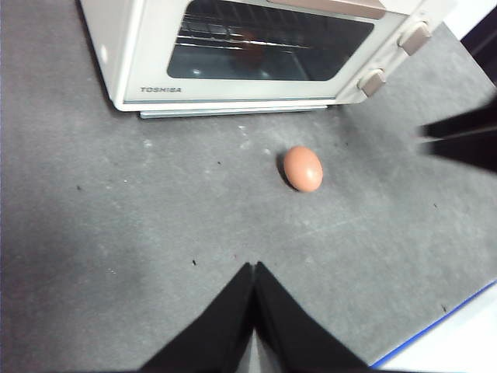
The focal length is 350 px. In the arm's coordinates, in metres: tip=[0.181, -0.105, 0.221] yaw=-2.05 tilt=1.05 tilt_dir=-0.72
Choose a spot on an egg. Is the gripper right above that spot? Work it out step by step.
Egg: at (303, 168)
Going straight down, the gripper lands: below the image
Offset right in the image ~ 0.129 m
Offset up in the image ~ 0.217 m
Image right, in the arm's axes = (cos(yaw), sin(yaw)) = (cos(-2.05), sin(-2.05)) = (-0.461, -0.887)
Image up, in the arm's axes = (-sin(yaw), cos(yaw)) = (0.887, -0.461)
Move = offset right * image right + offset up * image up = 0.129 * (-0.461, -0.887) + 0.217 * (0.887, -0.461) = (0.133, -0.214) m
New position = tip + move = (0.181, -0.105) + (0.133, -0.214) = (0.314, -0.319) m
Length of the move = sqrt(0.133**2 + (-0.214)**2) = 0.252 m
Lined up (within 0.02 m)? 0.252 >= 0.02, so no
